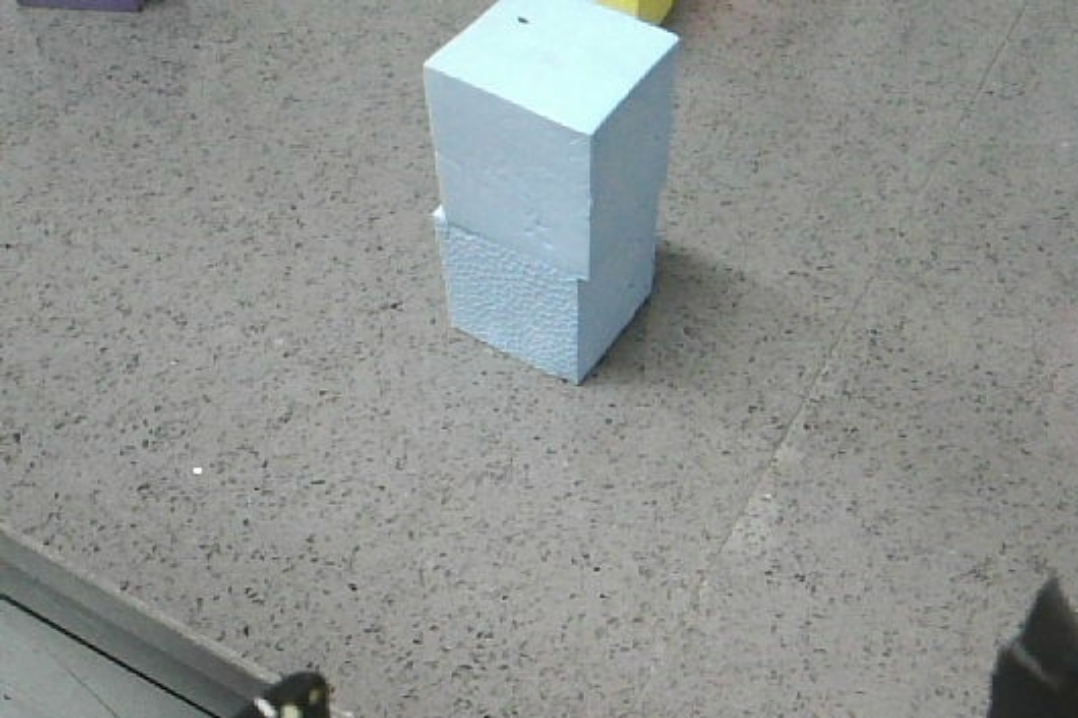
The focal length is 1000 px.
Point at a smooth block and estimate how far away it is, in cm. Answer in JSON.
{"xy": [550, 96], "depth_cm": 30.0}
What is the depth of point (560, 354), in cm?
37.9
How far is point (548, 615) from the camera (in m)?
0.334
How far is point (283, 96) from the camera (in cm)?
47.9
